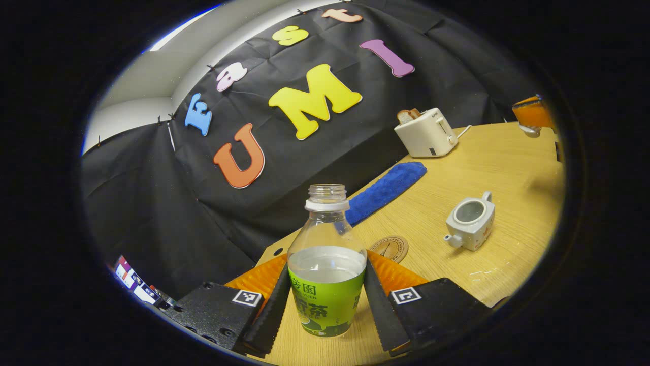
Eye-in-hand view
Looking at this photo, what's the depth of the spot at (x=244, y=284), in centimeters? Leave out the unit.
7
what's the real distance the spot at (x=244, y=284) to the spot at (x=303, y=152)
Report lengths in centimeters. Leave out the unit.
54
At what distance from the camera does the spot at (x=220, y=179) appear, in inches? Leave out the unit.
25
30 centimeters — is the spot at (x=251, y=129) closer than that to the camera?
no
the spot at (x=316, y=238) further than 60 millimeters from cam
yes
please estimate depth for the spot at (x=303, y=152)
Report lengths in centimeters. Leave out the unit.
57
